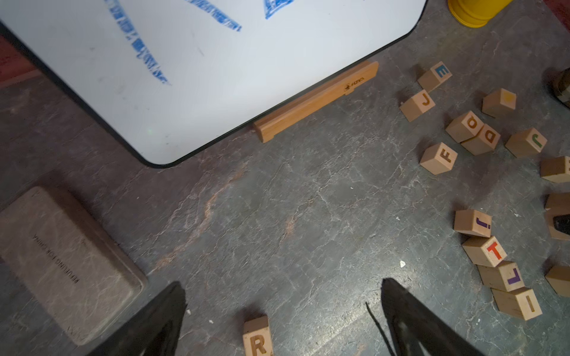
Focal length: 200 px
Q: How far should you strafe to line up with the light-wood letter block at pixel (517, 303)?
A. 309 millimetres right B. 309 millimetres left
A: A
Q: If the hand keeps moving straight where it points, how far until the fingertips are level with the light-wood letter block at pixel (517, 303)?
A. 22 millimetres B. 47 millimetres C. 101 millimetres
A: C
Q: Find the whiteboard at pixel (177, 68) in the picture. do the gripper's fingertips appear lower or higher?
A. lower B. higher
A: A
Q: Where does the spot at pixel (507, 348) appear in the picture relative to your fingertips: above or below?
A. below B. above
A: A
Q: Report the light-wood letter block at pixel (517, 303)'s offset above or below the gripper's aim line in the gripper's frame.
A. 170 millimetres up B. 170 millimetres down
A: B
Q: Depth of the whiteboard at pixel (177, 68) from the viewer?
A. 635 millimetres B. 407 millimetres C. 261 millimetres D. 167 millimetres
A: D
